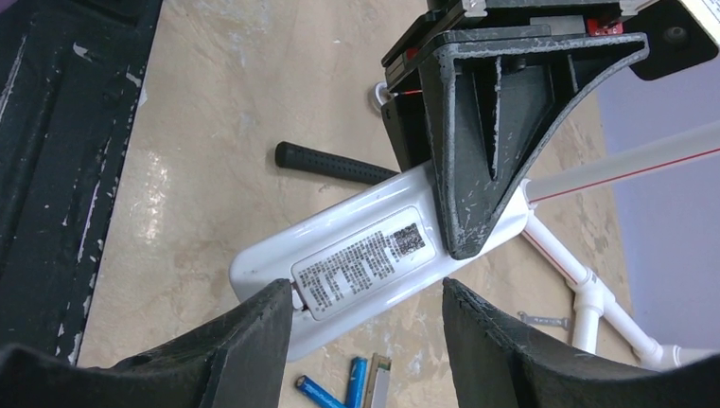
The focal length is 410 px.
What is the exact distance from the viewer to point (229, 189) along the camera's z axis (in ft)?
0.946

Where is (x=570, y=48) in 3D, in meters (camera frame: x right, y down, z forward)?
(0.083, -0.061, 0.160)

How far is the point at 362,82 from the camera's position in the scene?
1.286 feet

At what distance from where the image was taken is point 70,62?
253 mm

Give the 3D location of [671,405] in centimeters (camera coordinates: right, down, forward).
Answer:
(3.0, 2.0, 3.8)

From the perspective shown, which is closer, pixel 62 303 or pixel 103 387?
pixel 103 387

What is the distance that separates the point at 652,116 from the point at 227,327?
0.822 meters

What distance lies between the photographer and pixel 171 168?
0.269m

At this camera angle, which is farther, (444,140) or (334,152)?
(334,152)

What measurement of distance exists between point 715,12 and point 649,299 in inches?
23.09

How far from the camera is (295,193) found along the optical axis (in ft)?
1.043

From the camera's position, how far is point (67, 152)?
240 mm

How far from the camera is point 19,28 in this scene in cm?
24.1

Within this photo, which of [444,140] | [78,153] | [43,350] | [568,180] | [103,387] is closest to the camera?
[103,387]

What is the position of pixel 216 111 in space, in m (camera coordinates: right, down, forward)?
(-0.102, -0.066, 0.297)

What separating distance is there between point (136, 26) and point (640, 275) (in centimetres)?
74.4

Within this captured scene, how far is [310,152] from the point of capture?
0.318 metres

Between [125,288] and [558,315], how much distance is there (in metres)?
0.458

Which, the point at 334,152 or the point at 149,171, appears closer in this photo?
the point at 149,171

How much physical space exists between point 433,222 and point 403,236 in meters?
0.014

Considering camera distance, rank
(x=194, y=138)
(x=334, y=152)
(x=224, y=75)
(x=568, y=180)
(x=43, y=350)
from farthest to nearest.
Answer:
1. (x=568, y=180)
2. (x=334, y=152)
3. (x=224, y=75)
4. (x=194, y=138)
5. (x=43, y=350)

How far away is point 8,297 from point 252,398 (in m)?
0.191

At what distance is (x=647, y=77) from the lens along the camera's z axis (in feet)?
0.703
